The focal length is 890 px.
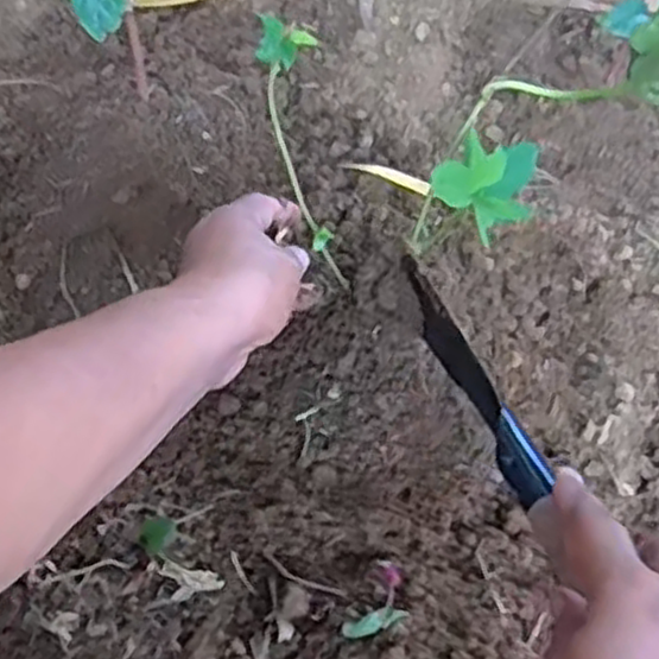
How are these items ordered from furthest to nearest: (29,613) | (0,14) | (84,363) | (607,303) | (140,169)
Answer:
1. (0,14)
2. (607,303)
3. (140,169)
4. (29,613)
5. (84,363)

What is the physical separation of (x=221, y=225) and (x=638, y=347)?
313mm

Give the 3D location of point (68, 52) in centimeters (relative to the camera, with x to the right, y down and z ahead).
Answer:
(-19.5, -20.6, 64.4)

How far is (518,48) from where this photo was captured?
26.46 inches

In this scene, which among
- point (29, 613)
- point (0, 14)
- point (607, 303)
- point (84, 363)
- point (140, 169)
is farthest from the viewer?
point (0, 14)

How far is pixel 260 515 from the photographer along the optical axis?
0.518m

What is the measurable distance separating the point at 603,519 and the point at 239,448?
26.7 centimetres

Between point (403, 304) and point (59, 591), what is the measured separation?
0.241m

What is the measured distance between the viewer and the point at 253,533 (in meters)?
0.519

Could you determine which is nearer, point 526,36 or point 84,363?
point 84,363

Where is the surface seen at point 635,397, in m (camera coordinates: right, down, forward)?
(0.199, 0.043, 0.590)

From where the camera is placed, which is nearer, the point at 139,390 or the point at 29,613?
the point at 139,390

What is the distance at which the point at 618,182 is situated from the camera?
25.37 inches

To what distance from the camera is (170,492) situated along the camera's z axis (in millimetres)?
527

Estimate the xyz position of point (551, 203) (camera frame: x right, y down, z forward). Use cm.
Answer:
(15.7, -8.9, 63.2)

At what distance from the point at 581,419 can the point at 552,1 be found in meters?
0.343

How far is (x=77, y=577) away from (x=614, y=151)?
1.511 ft

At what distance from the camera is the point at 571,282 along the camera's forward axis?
24.24 inches

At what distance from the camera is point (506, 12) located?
0.688 metres

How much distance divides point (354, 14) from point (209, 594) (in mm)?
436

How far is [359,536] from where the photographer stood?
0.525 m

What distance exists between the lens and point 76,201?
1.829 feet

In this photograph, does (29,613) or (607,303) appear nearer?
(29,613)
